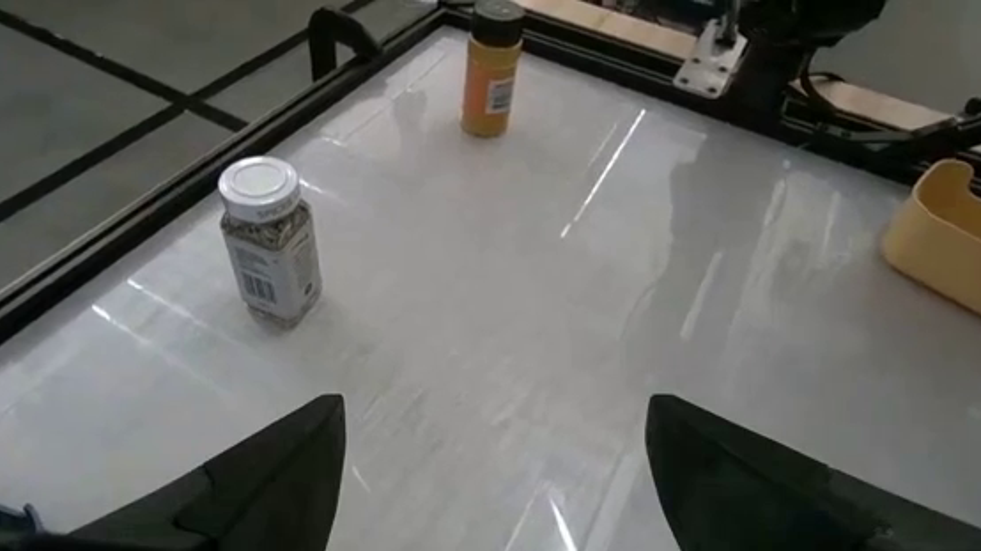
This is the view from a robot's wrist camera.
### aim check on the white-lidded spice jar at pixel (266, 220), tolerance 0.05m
no

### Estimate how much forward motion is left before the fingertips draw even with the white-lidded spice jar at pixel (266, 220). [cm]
around 22.8cm

